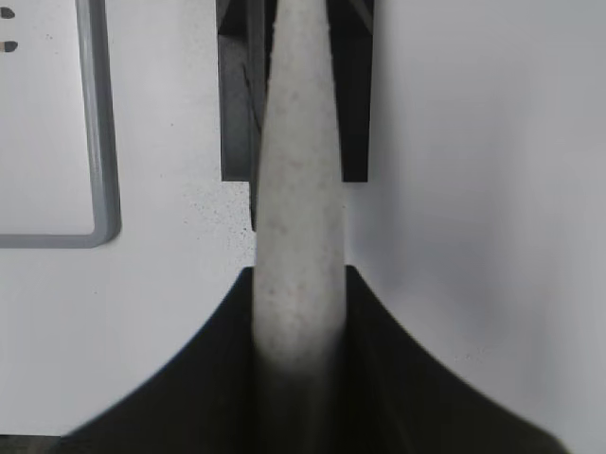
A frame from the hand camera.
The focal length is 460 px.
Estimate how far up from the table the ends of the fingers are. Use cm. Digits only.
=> 13.5
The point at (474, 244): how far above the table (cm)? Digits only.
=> 0.0
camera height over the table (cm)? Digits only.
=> 24.7
